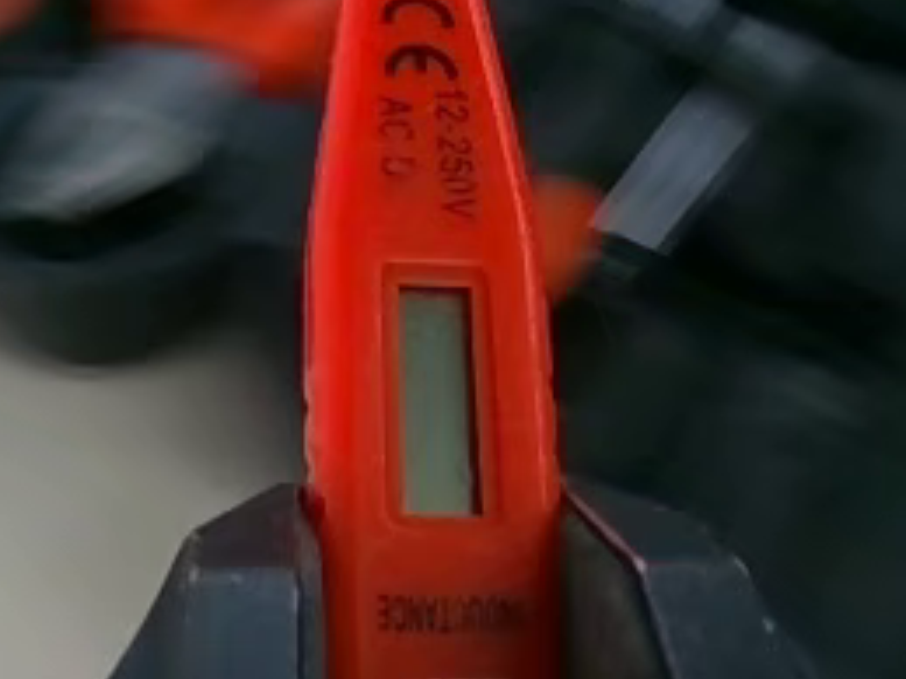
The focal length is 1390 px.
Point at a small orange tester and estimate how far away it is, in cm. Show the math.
Location: (439, 418)
Opposite edges: (310, 367), (548, 357)
Size in pixels = sqrt((548 - 310)^2 + (367 - 357)^2) = 238 px
True size ≈ 1.6 cm
Distance = focal length * true size / size in pixels = 1390 * 1.6 / 238 = 9.3 cm
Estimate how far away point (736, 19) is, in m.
0.270
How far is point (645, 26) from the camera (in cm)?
26.7
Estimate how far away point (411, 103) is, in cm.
9.9
